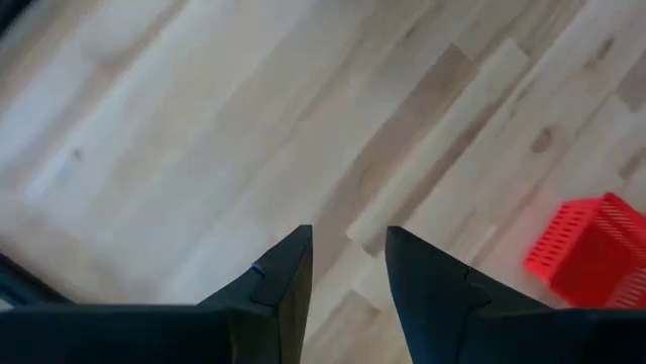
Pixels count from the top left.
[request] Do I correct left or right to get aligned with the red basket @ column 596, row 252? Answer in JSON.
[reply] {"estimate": "right"}
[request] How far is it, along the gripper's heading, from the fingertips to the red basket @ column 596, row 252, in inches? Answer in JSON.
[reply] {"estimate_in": 7.4}
